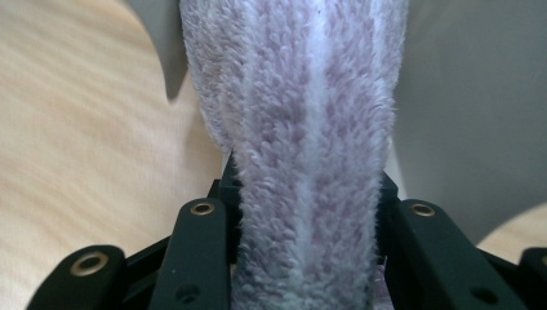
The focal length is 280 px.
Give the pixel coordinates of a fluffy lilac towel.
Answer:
(310, 129)

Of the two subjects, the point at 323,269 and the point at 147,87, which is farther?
the point at 147,87

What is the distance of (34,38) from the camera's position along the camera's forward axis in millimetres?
144

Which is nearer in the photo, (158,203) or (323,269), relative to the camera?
(323,269)

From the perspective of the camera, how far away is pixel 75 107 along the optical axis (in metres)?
0.129

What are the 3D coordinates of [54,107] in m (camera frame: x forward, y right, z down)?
(0.128, -0.100, -0.022)

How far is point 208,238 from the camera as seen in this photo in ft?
0.200

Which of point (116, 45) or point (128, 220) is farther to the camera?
point (116, 45)

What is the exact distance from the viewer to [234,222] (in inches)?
2.97

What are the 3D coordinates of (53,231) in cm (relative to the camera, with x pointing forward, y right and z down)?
(10.4, -8.2, 2.9)

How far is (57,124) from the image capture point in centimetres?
12.4

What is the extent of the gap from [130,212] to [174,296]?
0.250ft

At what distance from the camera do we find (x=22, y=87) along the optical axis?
0.130 m

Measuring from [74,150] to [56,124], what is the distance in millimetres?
17

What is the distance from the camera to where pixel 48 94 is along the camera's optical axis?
130 mm

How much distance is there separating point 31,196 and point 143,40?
0.095m

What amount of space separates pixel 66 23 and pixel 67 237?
11.9 centimetres

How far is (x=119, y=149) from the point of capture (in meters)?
0.123
